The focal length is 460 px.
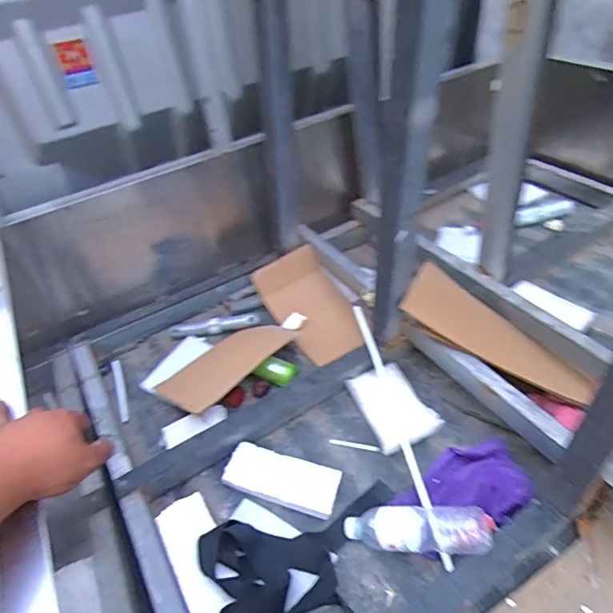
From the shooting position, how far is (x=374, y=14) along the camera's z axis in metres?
0.984

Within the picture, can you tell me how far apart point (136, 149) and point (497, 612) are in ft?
3.710

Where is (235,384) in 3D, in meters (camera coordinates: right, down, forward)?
(-0.141, 0.156, 0.919)

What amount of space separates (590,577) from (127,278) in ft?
3.488

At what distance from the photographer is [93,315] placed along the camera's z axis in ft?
3.588

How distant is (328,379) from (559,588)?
48.7 cm

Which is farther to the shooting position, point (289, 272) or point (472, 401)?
point (289, 272)

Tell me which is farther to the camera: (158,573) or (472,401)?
(472,401)

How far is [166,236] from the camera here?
3.699ft

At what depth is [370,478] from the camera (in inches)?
32.19

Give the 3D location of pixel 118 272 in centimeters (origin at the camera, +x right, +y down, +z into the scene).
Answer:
(-45.2, -8.2, 111.0)

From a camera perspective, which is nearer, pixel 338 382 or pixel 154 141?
pixel 338 382

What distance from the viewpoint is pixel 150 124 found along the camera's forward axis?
3.503 ft

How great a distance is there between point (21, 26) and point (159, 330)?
659 millimetres

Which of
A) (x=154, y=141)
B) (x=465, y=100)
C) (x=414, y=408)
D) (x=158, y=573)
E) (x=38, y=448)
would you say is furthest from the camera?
(x=465, y=100)

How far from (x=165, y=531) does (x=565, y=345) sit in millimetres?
817

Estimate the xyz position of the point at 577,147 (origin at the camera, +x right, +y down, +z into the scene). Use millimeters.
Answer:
(861, -505, 1466)

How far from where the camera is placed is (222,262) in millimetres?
1257

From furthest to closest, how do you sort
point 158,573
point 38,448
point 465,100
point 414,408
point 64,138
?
point 465,100 > point 64,138 > point 414,408 > point 158,573 > point 38,448

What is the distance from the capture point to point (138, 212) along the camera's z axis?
1051 millimetres

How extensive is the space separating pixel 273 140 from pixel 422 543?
0.866 meters

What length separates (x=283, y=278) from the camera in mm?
1143

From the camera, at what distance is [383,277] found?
0.854 m
